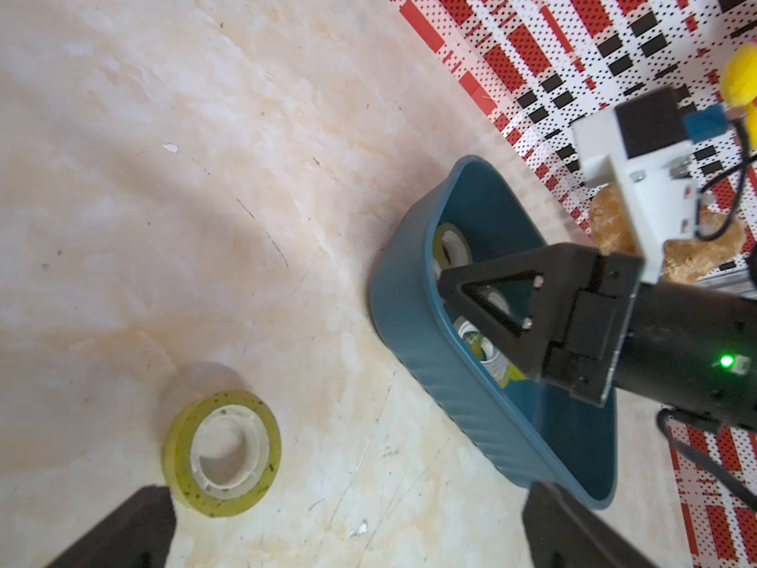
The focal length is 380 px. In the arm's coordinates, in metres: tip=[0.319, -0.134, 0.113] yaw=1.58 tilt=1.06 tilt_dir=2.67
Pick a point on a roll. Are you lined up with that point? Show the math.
Roll: at (223, 453)
Where the gripper would land, going straight down: (210, 491)
Offset right in the image ≈ 0.010 m
Offset up in the image ≈ 0.014 m
Image right, in the arm's axes = (cos(yaw), sin(yaw)) = (cos(1.58), sin(1.58)) = (-0.009, 1.000)
Image up, in the arm's axes = (-sin(yaw), cos(yaw)) = (-1.000, -0.009)
Move = offset right × image right + offset up × image up = 0.010 × (-0.009, 1.000) + 0.014 × (-1.000, -0.009) = (-0.014, 0.010) m
Target = tip + move = (0.319, -0.134) + (-0.014, 0.010) = (0.305, -0.124) m
Distance to move = √((-0.014)² + 0.010²) = 0.017 m
Lined up (within 0.02 m)? 0.017 < 0.02, so yes
